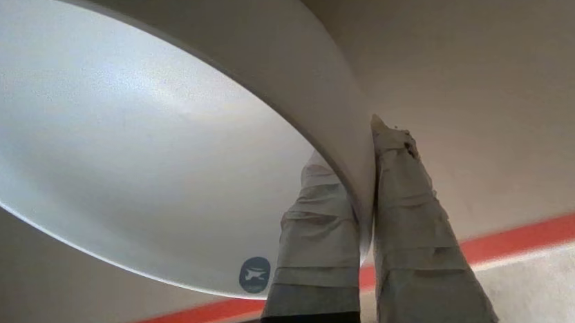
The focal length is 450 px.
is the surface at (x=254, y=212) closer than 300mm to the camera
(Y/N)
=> Y
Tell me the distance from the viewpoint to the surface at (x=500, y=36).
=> Its depth is about 133mm.
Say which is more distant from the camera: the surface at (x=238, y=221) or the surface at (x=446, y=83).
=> I think the surface at (x=238, y=221).
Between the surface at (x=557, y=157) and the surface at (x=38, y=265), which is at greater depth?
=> Farther: the surface at (x=38, y=265)
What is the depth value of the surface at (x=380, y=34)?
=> Close to 148mm.
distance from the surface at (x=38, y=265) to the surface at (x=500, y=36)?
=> That's roughly 241mm.
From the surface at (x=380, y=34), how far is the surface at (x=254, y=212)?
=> My estimate is 80mm.
